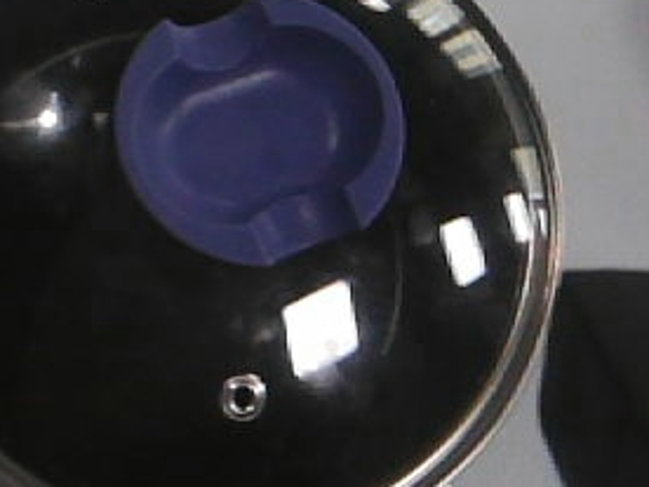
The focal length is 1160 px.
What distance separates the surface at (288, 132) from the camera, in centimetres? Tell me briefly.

The surface at (288, 132) appears at a camera distance of 24.1 centimetres.

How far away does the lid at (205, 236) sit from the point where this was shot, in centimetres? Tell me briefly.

From the lens, the lid at (205, 236) is about 23.1 centimetres away.

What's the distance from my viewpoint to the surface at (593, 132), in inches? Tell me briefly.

Measured from the camera, the surface at (593, 132) is 16.5 inches away.

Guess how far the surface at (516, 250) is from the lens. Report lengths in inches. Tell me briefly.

The camera sees the surface at (516, 250) at a depth of 11.7 inches.

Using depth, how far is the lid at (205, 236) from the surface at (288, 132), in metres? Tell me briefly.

From the lid at (205, 236) to the surface at (288, 132) it is 0.029 metres.

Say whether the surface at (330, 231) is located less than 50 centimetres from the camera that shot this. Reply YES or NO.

YES

